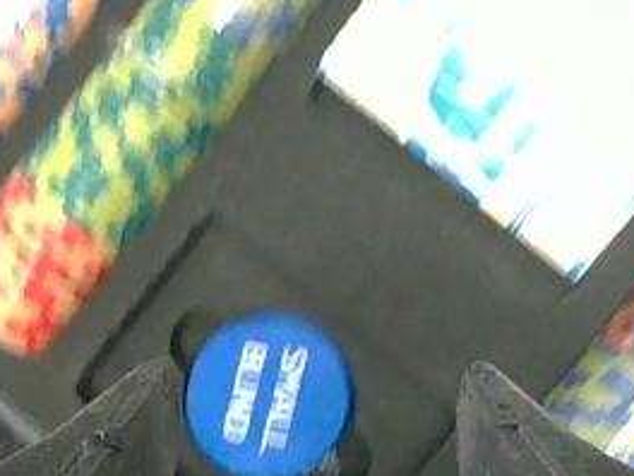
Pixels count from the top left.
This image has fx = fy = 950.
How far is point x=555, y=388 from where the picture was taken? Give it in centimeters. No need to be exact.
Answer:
25 centimeters
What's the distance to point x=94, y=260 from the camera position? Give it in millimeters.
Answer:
263 millimeters
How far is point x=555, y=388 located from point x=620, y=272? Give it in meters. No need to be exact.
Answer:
0.04 meters
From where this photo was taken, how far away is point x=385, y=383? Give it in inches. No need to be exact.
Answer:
10 inches
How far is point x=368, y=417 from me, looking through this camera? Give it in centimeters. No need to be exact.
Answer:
27 centimeters
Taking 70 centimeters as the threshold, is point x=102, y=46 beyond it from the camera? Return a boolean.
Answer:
False
